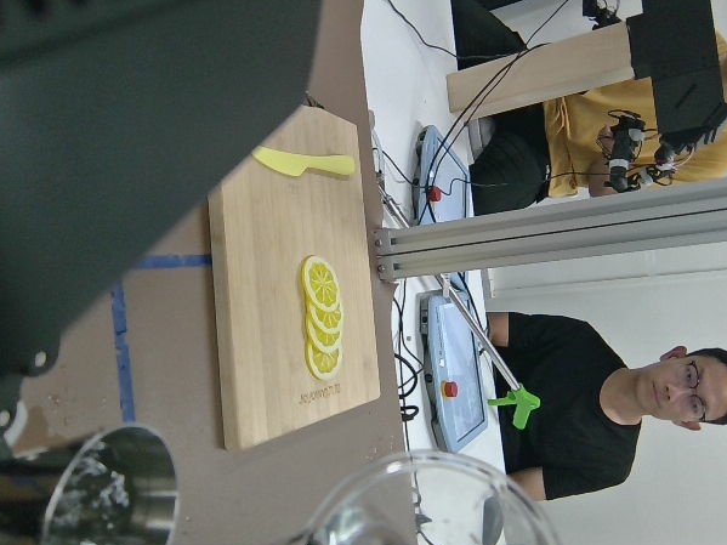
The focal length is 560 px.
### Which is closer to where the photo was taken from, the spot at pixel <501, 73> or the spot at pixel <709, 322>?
spot at pixel <501, 73>

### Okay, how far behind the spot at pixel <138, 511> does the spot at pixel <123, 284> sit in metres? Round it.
0.2

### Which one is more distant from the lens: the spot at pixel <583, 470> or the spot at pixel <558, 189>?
spot at pixel <558, 189>

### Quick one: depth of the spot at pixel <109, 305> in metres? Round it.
0.4

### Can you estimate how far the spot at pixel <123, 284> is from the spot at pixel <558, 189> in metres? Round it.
1.5

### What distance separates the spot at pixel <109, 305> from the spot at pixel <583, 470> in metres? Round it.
1.4

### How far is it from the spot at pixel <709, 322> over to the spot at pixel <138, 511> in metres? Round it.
2.5

